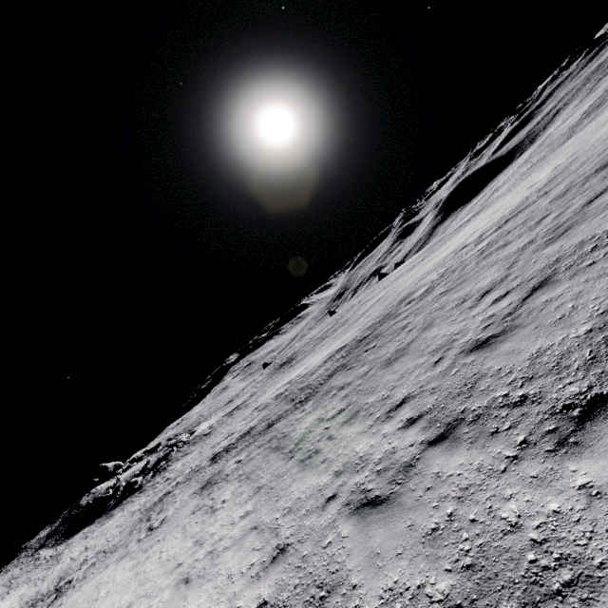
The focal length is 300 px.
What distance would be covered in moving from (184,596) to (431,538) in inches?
256

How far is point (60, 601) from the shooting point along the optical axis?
1650 centimetres

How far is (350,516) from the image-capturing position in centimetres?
529

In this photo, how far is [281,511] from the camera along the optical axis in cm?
738

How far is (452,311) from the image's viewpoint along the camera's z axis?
390 inches

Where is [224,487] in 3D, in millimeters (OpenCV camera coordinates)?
(-3292, 7629, 12617)

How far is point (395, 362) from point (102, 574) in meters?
15.9

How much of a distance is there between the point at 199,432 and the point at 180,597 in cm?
3719

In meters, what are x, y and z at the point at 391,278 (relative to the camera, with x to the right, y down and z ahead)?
(9.28, -2.66, 32.09)

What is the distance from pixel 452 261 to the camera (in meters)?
16.1

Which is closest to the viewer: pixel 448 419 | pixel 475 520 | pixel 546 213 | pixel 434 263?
pixel 475 520

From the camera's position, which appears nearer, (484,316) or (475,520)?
(475,520)

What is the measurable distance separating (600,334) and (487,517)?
10.00ft

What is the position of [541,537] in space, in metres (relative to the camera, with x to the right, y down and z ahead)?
(2.27, 2.23, 2.90)

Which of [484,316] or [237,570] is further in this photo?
[484,316]

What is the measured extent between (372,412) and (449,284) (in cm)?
730

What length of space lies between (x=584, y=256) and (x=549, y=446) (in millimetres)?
4790

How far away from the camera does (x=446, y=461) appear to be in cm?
467

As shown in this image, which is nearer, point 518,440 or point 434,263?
point 518,440

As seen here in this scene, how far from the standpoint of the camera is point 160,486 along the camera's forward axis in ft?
91.9

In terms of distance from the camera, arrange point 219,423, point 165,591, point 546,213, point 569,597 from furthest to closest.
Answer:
point 219,423 > point 546,213 > point 165,591 > point 569,597

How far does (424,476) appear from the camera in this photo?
476 cm

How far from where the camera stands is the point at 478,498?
147 inches
